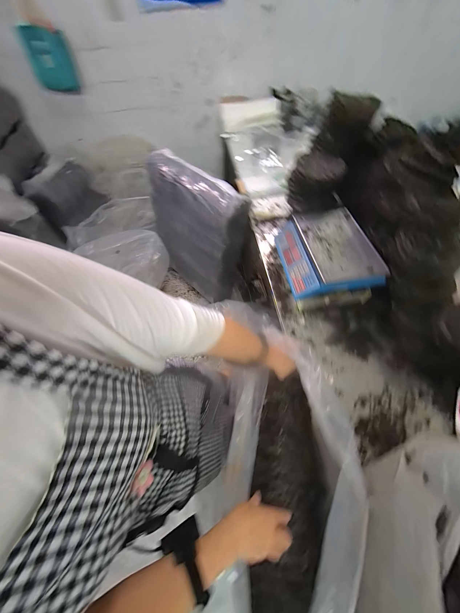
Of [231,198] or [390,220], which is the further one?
[231,198]

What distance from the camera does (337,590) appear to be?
269 mm

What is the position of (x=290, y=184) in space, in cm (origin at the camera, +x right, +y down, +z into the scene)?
(25.8, -52.1, 87.6)

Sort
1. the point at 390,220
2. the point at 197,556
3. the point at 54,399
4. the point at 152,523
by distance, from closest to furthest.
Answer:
the point at 54,399 → the point at 197,556 → the point at 152,523 → the point at 390,220

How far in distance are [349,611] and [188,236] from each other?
137.5 centimetres

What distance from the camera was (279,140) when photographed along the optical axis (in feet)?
4.83

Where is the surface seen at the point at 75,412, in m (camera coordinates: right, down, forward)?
(-0.125, 0.086, 0.166)

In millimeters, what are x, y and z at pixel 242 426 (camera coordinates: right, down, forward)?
(28, 267, 458)

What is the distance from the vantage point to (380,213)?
0.75 meters

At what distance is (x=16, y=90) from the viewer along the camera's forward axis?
1532 millimetres

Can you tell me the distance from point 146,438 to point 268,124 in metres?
2.16

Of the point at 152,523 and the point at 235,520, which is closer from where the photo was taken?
the point at 235,520

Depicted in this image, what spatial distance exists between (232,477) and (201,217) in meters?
1.13

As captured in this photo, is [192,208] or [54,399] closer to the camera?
[54,399]

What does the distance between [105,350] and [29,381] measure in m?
0.06

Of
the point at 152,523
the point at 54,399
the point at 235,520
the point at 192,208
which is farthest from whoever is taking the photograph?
the point at 192,208

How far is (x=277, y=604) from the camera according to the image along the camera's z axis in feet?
1.25

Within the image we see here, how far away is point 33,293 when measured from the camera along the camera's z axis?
0.14m

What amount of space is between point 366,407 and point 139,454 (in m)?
0.72

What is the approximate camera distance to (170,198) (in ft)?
4.14

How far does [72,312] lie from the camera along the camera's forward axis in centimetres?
16.1

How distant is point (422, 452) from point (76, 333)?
2.184 feet

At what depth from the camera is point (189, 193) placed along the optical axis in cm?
110.9
